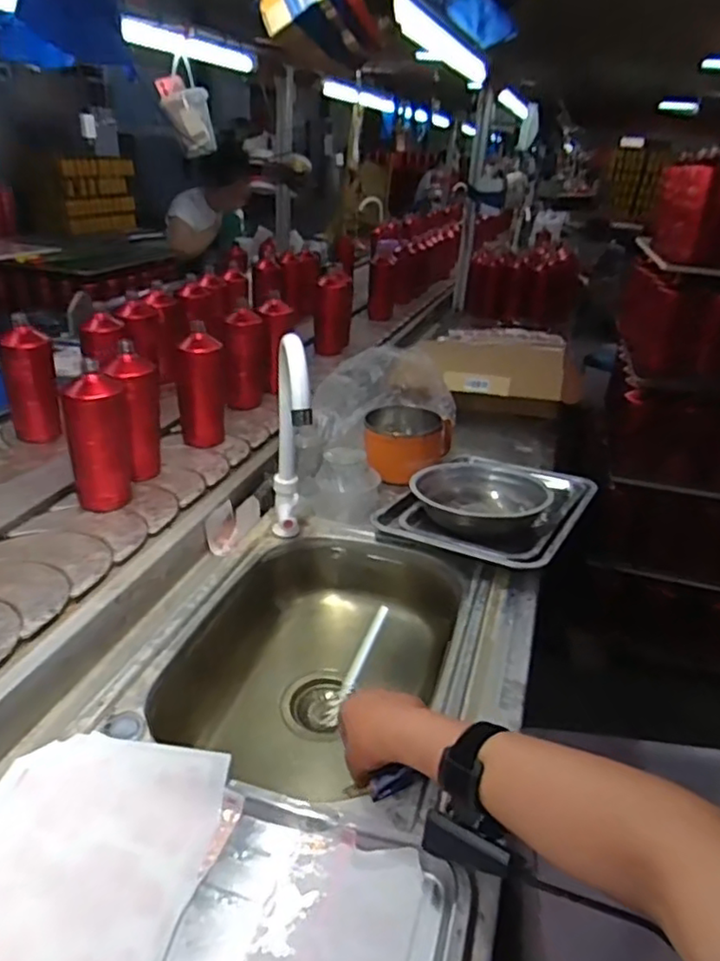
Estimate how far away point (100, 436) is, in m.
0.873
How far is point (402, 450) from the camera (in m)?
1.031
